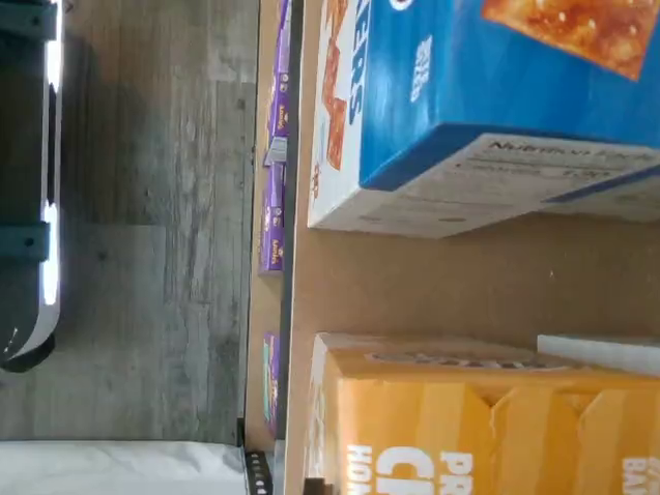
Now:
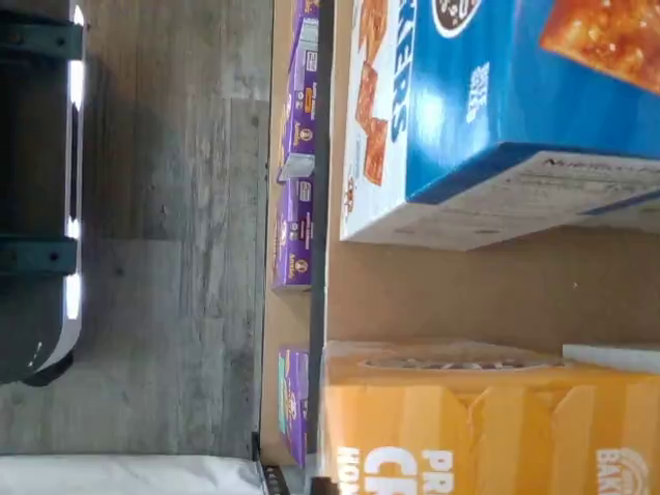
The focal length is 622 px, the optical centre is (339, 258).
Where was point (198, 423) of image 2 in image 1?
[182, 408]
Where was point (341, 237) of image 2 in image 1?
[308, 224]
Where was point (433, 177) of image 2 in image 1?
[382, 161]
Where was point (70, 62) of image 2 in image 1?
[47, 43]
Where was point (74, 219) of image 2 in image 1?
[51, 203]
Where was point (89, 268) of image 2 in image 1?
[68, 253]
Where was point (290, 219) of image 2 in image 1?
[273, 204]
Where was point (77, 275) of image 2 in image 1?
[54, 261]
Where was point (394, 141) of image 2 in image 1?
[351, 123]
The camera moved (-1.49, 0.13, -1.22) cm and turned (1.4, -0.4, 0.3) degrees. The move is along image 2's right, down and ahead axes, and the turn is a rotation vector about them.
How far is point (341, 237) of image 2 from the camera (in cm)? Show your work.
Match in image 1: (308, 224)
Lens distortion: small
Corrected for the turn = (308, 224) rotated by (-1.4, 0.4, -0.3) degrees = (312, 239)
Parallax in x = 312 - 341 = -29 px
Pixels from centre = 312 - 339 = -27 px
Depth = (focal length · move right - pixels from centre · move ahead) / parallax = (622 · (-1.49) - (-27) · (-1.22)) / (-29) = (-926.78 - 32.94) / (-29) = -959.72 / (-29) = 33.1 cm
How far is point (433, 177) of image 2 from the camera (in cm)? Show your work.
Match in image 1: (382, 161)
Lens distortion: small
Corrected for the turn = (382, 161) rotated by (-1.4, 0.4, -0.3) degrees = (386, 176)
Parallax in x = 386 - 433 = -47 px
Pixels from centre = 386 - 339 = 47 px
Depth = (focal length · move right - pixels from centre · move ahead) / parallax = (622 · (-1.49) - 47 · (-1.22)) / (-47) = (-926.78 - (-57.34)) / (-47) = -869.44 / (-47) = 18.5 cm
